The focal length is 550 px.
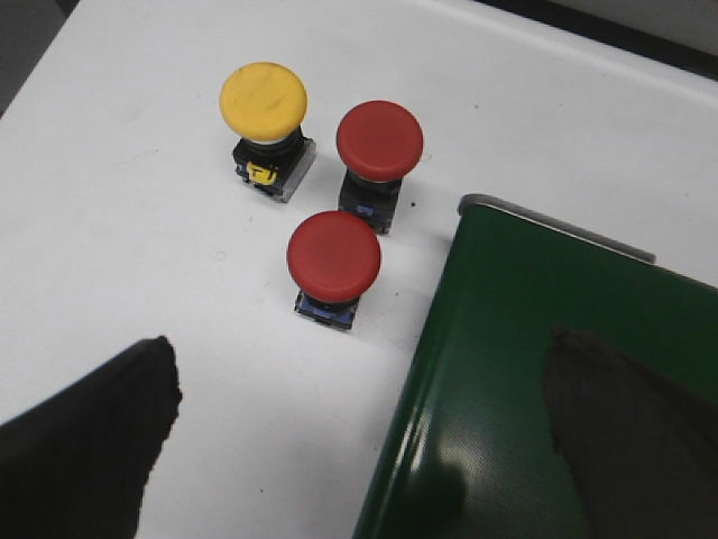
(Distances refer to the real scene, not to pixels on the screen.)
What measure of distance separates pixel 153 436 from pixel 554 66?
0.325 m

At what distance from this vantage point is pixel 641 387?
87 mm

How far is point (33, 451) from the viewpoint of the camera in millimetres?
70

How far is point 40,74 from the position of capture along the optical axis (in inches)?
12.82

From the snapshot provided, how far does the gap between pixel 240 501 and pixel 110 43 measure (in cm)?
26.9

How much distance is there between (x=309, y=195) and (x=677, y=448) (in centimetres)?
25.4

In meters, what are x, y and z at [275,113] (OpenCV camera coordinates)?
(-0.037, -0.058, 0.240)

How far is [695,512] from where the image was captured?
70 millimetres

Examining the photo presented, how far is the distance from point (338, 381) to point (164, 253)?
0.115 metres

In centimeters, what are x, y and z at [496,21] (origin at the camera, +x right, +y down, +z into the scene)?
(8.6, -14.2, 35.2)

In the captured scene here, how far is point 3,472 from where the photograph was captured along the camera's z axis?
0.064 meters

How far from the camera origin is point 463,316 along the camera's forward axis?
224 mm

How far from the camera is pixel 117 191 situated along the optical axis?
305 mm

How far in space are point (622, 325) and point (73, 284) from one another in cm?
26.2

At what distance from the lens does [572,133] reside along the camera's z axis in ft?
1.086

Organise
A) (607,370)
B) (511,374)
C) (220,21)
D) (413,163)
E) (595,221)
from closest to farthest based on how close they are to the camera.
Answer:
(607,370), (511,374), (413,163), (595,221), (220,21)

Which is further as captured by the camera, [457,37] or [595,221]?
[457,37]

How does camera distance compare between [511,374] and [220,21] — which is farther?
[220,21]

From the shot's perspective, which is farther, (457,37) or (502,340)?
(457,37)

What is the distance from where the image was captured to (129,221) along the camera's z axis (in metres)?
0.300

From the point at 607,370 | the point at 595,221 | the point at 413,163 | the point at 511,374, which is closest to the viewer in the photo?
the point at 607,370

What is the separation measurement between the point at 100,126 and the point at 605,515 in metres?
0.313

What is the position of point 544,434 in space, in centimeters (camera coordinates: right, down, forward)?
(7.0, 7.1, 21.2)
